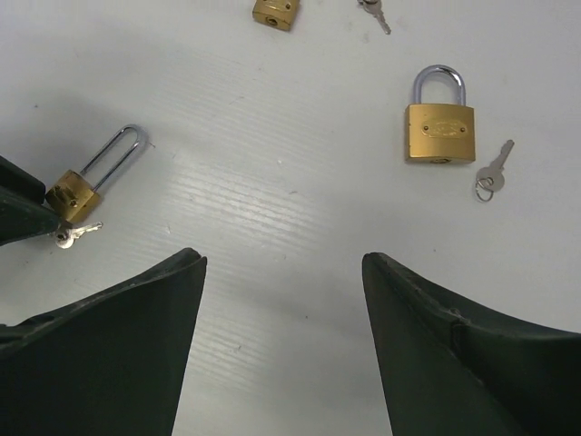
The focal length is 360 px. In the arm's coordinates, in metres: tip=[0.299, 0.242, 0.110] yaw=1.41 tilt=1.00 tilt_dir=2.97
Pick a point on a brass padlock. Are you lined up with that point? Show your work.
Brass padlock: pixel (440, 136)
Where the gripper would land if lowered straight down: (281, 260)
Gap right in the picture ≈ 0.110 m
Gap up in the picture ≈ 0.086 m
Picture right, in the arm's axes = (cos(yaw), sin(yaw)) = (cos(1.41), sin(1.41)) = (0.160, 0.987)
Picture up, in the arm's axes = (-sin(yaw), cos(yaw)) = (-0.987, 0.160)
Move = gap right * picture right + gap up * picture up = 0.110 * (0.160, 0.987) + 0.086 * (-0.987, 0.160) = (-0.067, 0.122) m
New position = tip + move = (0.299, 0.242) + (-0.067, 0.122) = (0.232, 0.364) m
Distance to move = sqrt((-0.067)^2 + 0.122^2) = 0.139 m
Lined up (within 0.02 m)? 0.139 >= 0.02, so no
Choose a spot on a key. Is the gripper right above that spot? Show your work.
Key: pixel (65, 236)
Where the gripper would land if lowered straight down: (281, 260)
Gap right in the picture ≈ -0.151 m
Gap up in the picture ≈ 0.016 m
Picture right, in the arm's axes = (cos(yaw), sin(yaw)) = (cos(1.41), sin(1.41)) = (0.160, 0.987)
Picture up, in the arm's axes = (-sin(yaw), cos(yaw)) = (-0.987, 0.160)
Move = gap right * picture right + gap up * picture up = -0.151 * (0.160, 0.987) + 0.016 * (-0.987, 0.160) = (-0.040, -0.146) m
New position = tip + move = (0.299, 0.242) + (-0.040, -0.146) = (0.259, 0.096) m
Distance to move = sqrt((-0.040)^2 + (-0.146)^2) = 0.151 m
Lined up (within 0.02 m)? 0.151 >= 0.02, so no
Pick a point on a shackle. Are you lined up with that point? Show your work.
Shackle: pixel (434, 68)
Where the gripper would land if lowered straight down: (281, 260)
Gap right in the picture ≈ 0.114 m
Gap up in the picture ≈ 0.144 m
Picture right, in the arm's axes = (cos(yaw), sin(yaw)) = (cos(1.41), sin(1.41)) = (0.160, 0.987)
Picture up, in the arm's axes = (-sin(yaw), cos(yaw)) = (-0.987, 0.160)
Move = gap right * picture right + gap up * picture up = 0.114 * (0.160, 0.987) + 0.144 * (-0.987, 0.160) = (-0.124, 0.136) m
New position = tip + move = (0.299, 0.242) + (-0.124, 0.136) = (0.175, 0.378) m
Distance to move = sqrt((-0.124)^2 + 0.136^2) = 0.184 m
Lined up (within 0.02 m)? 0.184 >= 0.02, so no
